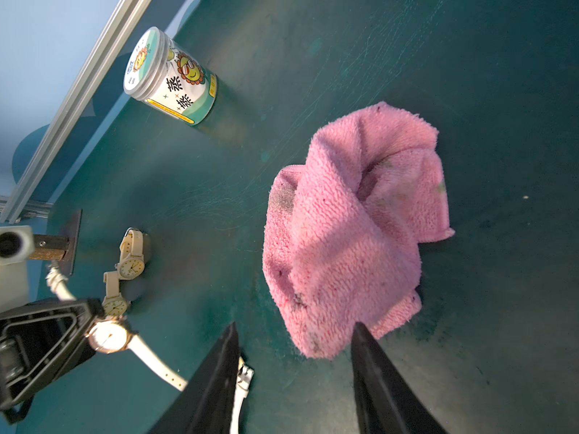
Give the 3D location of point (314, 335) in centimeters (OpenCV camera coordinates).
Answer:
(1.3, 5.4, 12.4)

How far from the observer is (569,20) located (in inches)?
5.40

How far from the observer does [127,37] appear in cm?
44.2

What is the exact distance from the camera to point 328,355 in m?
0.12

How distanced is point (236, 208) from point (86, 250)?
0.45 m

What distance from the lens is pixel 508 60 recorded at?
15.1 centimetres

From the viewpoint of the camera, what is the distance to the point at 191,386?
0.06 meters

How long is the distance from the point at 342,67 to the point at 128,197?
16.62 inches

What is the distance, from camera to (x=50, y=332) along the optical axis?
209 mm

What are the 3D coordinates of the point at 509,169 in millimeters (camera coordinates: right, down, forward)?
(131, -26, 143)

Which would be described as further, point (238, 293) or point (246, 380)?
point (238, 293)

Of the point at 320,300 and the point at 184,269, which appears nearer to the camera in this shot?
the point at 320,300

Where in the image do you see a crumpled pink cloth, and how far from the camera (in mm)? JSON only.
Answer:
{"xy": [351, 233], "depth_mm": 117}

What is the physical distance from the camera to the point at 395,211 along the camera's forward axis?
146mm

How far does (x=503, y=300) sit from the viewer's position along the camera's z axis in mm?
136

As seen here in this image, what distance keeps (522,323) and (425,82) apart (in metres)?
0.16

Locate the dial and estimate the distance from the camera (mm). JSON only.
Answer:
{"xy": [107, 336], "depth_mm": 197}

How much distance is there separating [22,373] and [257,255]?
0.20 meters
